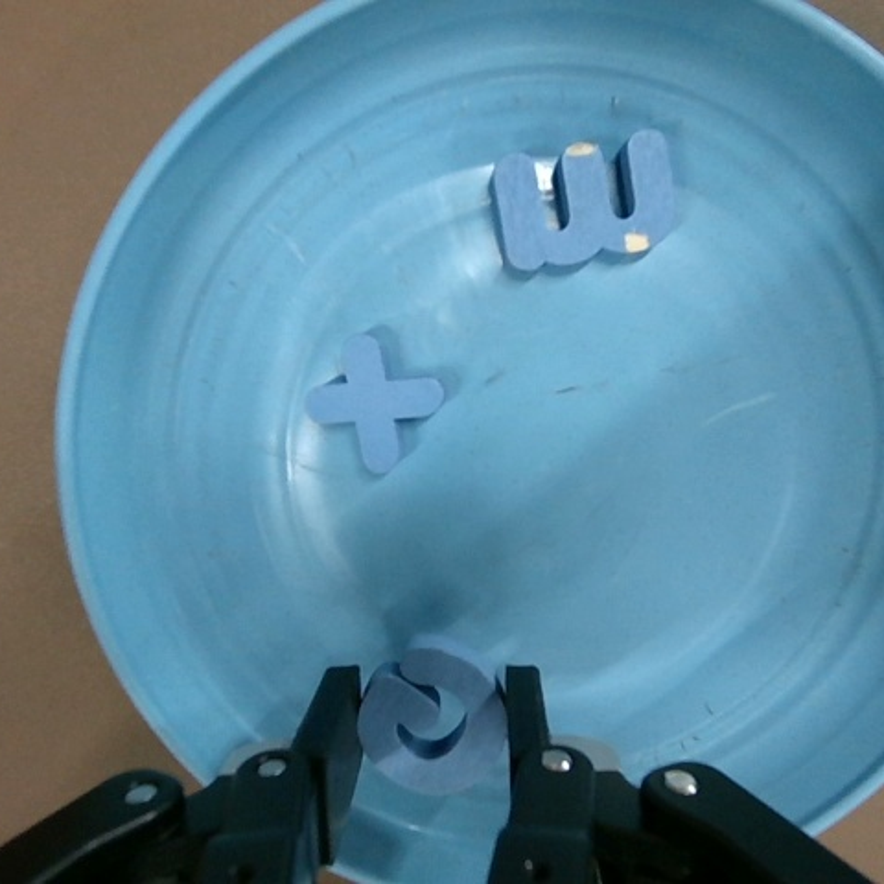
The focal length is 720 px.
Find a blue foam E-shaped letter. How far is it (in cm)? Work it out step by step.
Position in the image: (533, 244)
Opposite edges: (497, 219), (671, 187)
Apparent span = sqrt((671 - 497)**2 + (219 - 187)**2) = 177 px
Actual span ~ 3.6 cm
Depth = focal length * actual span / apparent span = 720 * 3.6 / 177 = 14.6 cm
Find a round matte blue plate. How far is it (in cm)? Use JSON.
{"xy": [724, 474], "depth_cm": 16.4}
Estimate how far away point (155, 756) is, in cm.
17.9
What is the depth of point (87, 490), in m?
0.14
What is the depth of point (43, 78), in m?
0.15
